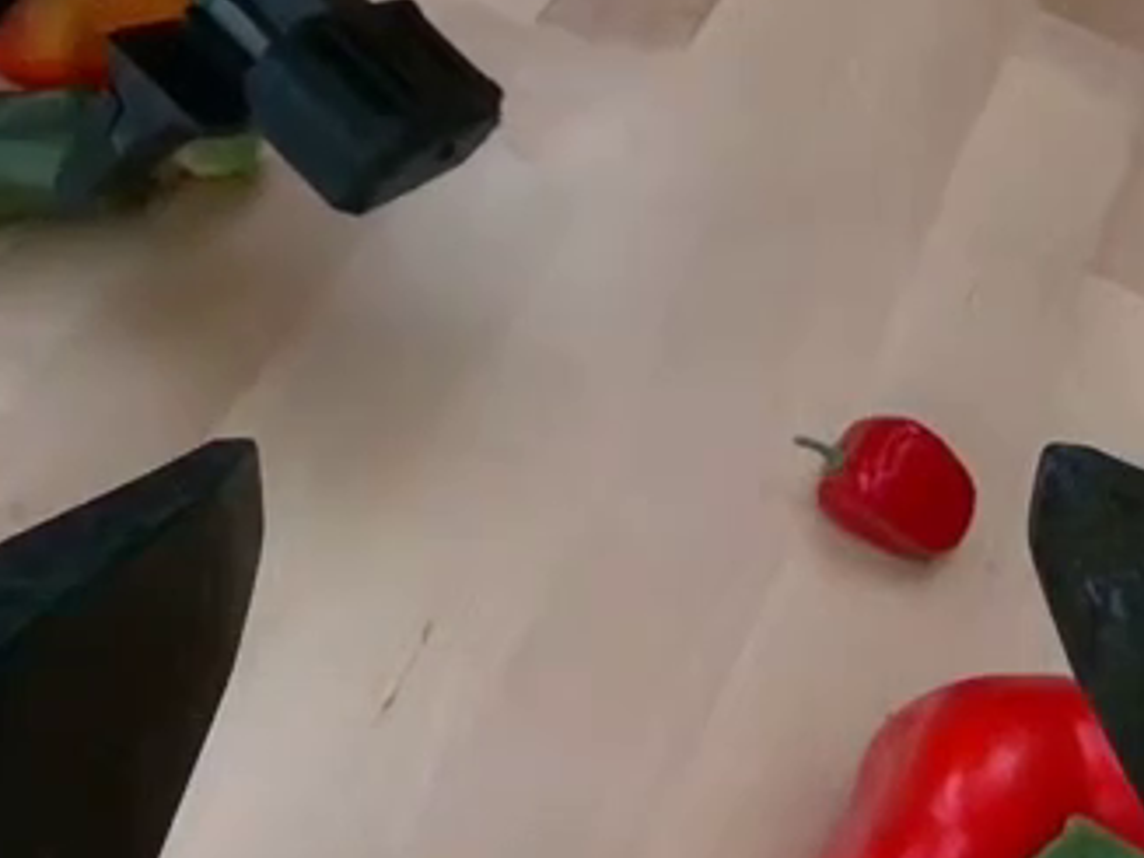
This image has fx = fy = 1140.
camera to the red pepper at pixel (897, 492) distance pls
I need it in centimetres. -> Approximately 27.2 cm.
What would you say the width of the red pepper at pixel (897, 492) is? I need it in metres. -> 0.034 m or so.
